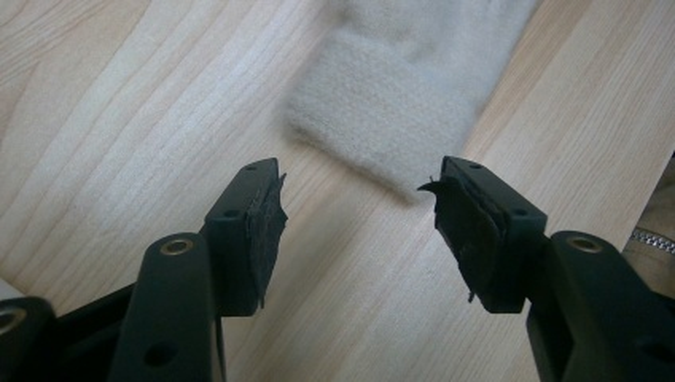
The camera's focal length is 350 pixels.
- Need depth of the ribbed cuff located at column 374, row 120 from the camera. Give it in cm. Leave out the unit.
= 14.1
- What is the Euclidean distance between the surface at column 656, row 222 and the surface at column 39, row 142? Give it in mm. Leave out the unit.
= 310
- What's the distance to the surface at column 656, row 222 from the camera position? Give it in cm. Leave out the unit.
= 19.7
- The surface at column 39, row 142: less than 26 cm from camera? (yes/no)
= yes
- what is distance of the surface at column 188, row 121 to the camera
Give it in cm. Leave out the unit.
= 14.5
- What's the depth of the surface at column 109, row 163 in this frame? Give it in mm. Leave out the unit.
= 136
